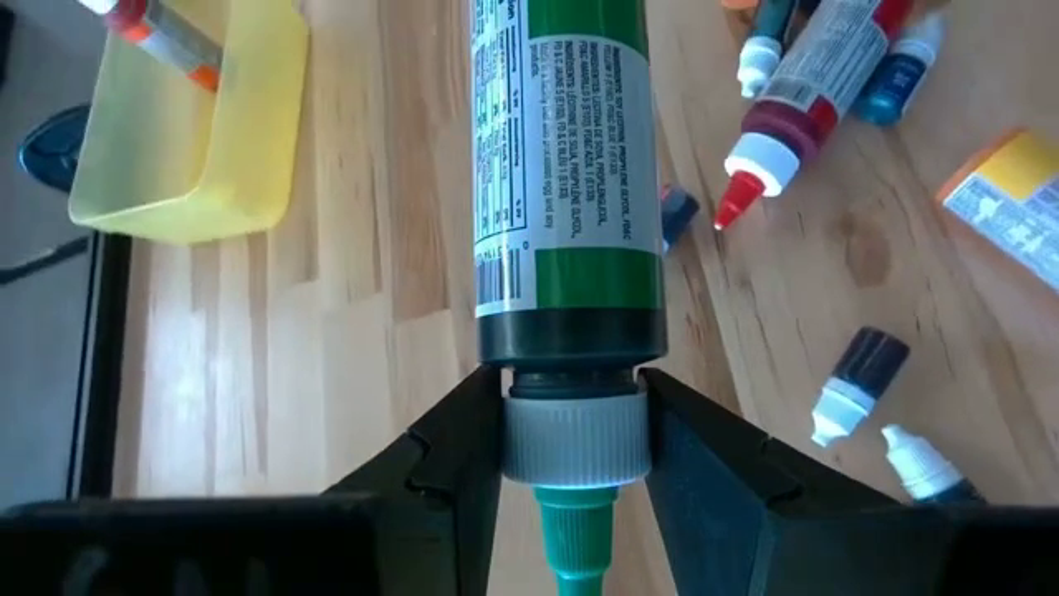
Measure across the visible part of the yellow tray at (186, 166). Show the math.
Physical size ≈ 14.3 cm
Edge pixels: (93, 104), (297, 129)
Size in pixels = sqrt((297 - 93)^2 + (129 - 104)^2) = 206 px
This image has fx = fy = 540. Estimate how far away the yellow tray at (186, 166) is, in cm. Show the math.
Distance = focal length * physical size / size in pixels = 540 * 14.3 / 206 = 37.5 cm
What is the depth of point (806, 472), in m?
0.07
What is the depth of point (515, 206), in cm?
9.5
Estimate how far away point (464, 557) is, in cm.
6.6
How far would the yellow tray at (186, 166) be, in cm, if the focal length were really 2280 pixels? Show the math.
Distance = focal length * physical size / size in pixels = 2280 * 14.3 / 206 = 158.3 cm
